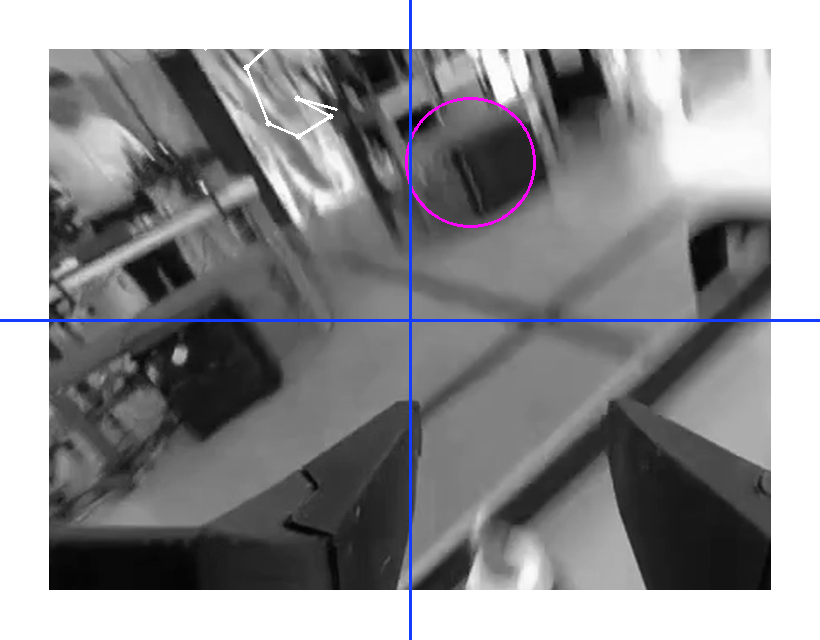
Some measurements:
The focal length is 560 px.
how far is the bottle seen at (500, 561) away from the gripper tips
about 4.1 inches

